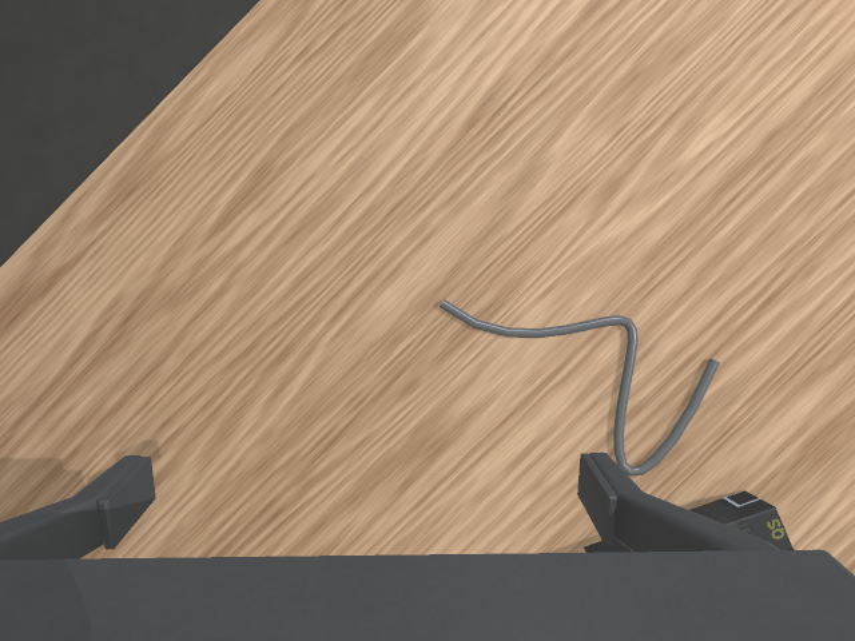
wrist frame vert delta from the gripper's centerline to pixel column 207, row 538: down by 166 mm
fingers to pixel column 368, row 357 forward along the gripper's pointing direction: 238 mm
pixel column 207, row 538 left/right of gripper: left
